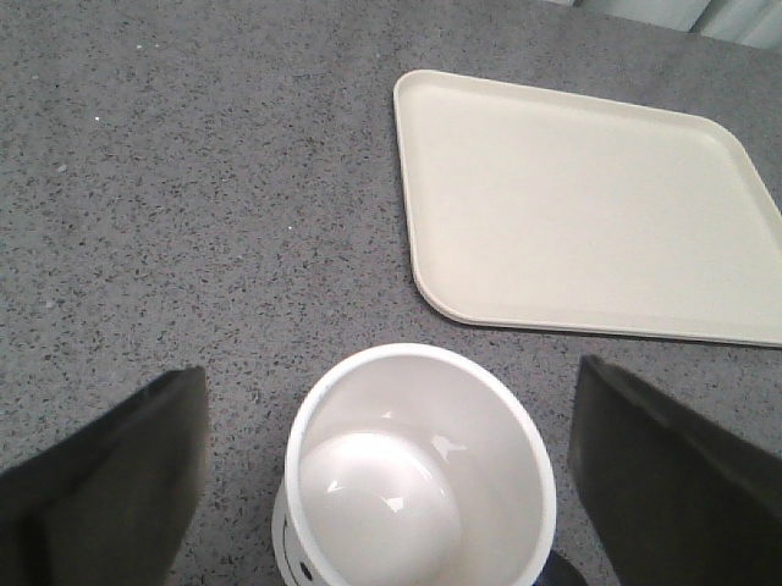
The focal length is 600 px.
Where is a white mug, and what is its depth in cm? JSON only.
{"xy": [419, 479], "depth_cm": 28.4}
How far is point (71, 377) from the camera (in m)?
0.273
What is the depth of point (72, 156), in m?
0.341
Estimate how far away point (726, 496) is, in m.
0.070
